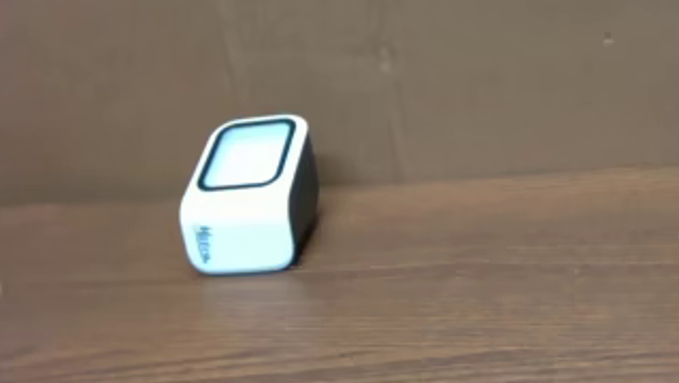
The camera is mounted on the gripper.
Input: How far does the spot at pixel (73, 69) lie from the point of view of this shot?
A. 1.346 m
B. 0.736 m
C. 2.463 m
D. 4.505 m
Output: B
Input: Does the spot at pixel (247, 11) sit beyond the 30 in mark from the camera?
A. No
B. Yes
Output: A
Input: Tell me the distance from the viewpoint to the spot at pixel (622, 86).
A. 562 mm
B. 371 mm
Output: A
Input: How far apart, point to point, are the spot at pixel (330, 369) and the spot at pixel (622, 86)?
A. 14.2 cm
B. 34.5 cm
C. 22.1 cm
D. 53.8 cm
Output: B
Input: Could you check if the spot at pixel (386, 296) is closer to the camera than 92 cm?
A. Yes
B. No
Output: A
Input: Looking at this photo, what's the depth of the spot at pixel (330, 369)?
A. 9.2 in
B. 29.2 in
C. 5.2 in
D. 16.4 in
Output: D
